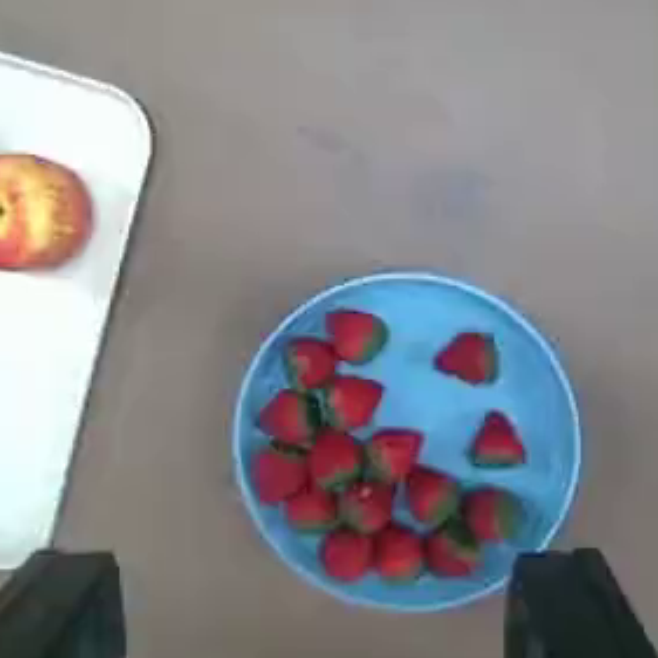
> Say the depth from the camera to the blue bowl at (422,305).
I'd estimate 52.7 cm.
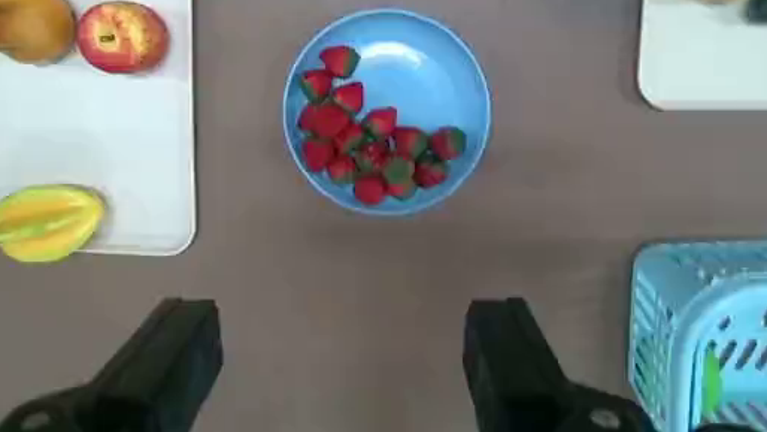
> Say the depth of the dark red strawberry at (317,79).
I'd estimate 54.2 cm.
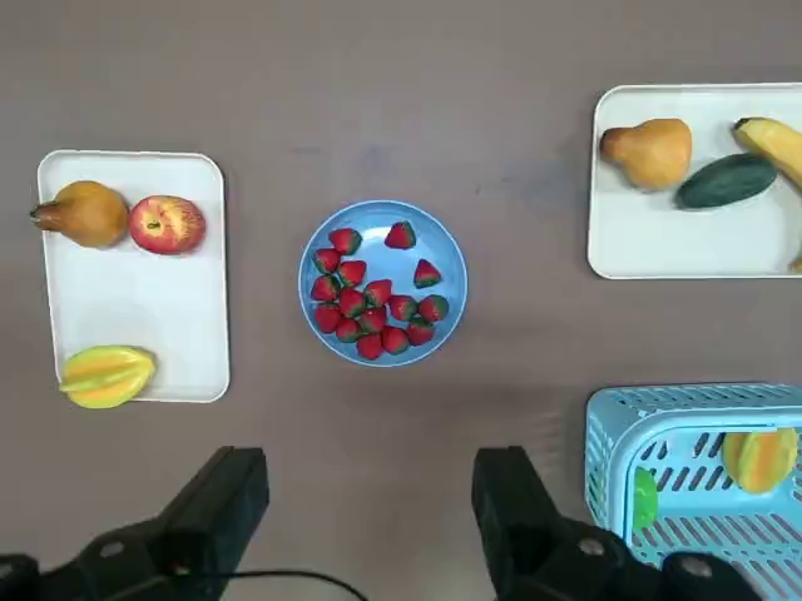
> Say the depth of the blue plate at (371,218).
I'd estimate 57.3 cm.
